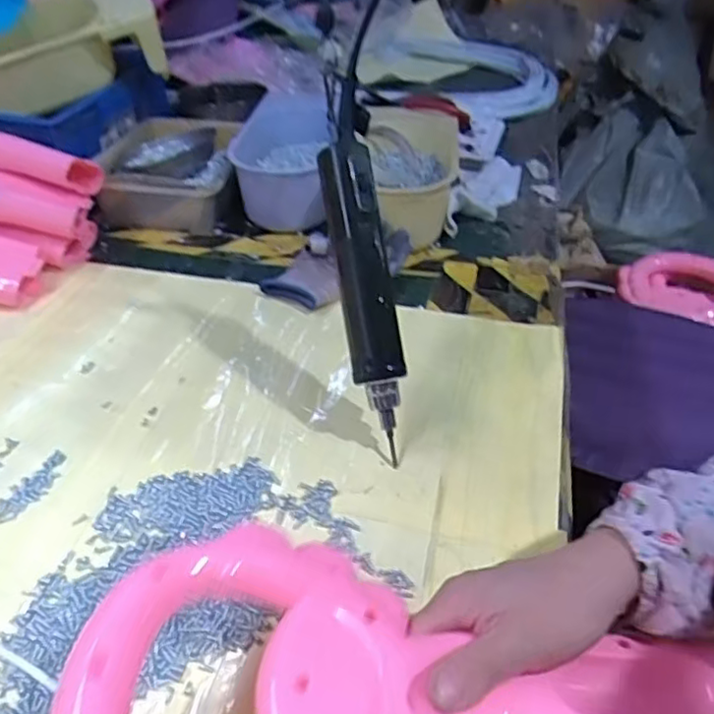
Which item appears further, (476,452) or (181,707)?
(476,452)

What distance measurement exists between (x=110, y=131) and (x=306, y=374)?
0.531 meters

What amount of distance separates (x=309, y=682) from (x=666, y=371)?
0.693 metres

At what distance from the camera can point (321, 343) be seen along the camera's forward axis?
24.84 inches

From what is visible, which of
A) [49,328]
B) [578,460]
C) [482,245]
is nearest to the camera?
[49,328]

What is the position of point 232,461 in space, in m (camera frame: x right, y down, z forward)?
(-0.099, 0.083, 0.514)

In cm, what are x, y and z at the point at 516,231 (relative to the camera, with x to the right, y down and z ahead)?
(20.4, -16.0, 82.0)

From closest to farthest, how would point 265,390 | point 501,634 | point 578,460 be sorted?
point 501,634, point 265,390, point 578,460

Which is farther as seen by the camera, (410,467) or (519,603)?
(410,467)

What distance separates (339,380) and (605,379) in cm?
42.8

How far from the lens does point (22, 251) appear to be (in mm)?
697

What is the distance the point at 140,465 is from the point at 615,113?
2.013m

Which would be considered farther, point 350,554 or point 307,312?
point 307,312

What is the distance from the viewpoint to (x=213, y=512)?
1.548 ft

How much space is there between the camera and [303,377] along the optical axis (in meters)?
0.592

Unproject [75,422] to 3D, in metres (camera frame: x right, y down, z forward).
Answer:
(-0.236, 0.055, 0.542)

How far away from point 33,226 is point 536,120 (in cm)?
89.1

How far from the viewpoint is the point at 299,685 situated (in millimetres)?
296

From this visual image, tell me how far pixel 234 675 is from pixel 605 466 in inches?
19.28

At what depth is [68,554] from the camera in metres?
0.445

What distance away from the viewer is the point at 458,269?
74.6 cm

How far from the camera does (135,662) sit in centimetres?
29.0

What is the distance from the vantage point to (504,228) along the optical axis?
0.826 meters
